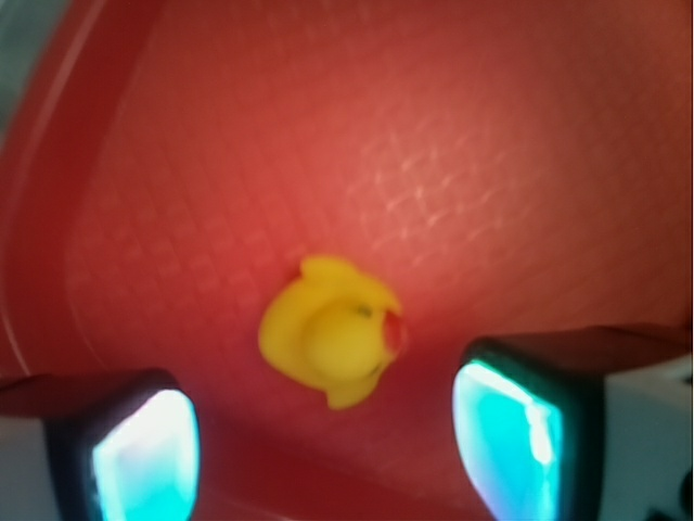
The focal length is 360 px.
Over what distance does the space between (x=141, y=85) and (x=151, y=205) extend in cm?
4.2

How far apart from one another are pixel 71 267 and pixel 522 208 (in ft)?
0.499

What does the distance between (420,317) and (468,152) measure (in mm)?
56

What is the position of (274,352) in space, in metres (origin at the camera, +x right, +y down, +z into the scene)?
(-0.017, 0.027, 0.110)

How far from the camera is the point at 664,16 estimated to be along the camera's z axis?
11.4 cm

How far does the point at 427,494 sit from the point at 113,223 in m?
0.138

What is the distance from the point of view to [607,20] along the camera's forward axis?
0.376ft

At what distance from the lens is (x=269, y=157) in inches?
4.62

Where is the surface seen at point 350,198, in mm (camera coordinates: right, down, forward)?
(7, -22, 117)

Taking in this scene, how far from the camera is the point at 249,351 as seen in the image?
116 mm

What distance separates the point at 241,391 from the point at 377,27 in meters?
0.129

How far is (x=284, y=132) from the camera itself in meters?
0.117

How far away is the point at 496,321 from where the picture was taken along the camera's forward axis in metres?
0.115

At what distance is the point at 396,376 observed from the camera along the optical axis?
0.376ft

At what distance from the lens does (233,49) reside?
0.117 m

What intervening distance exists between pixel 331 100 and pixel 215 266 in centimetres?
6.7

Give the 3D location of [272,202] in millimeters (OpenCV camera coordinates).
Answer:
(-19, -21, 117)

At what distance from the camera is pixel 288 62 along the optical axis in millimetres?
117
